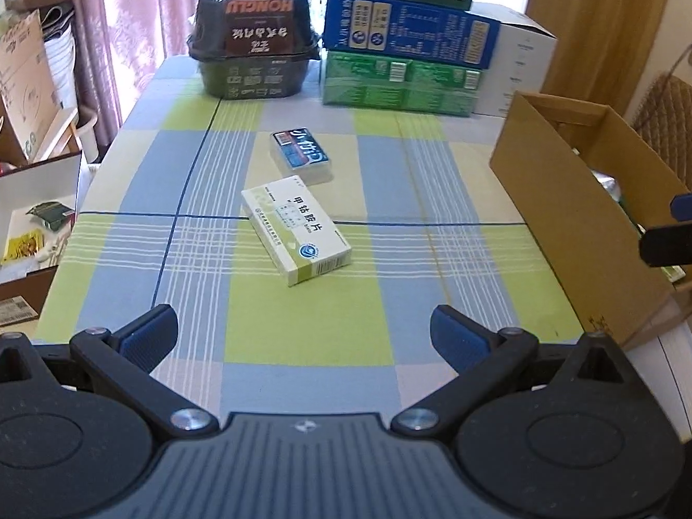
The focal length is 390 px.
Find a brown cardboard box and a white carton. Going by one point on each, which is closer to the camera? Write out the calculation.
Brown cardboard box: pixel (586, 235), depth ≈ 33.8 cm
White carton: pixel (299, 235), depth ≈ 38.7 cm
Compare the depths: 33.8 < 38.7
Closer: brown cardboard box
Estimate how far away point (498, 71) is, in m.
0.582
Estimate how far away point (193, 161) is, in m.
0.494
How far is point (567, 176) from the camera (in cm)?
36.3
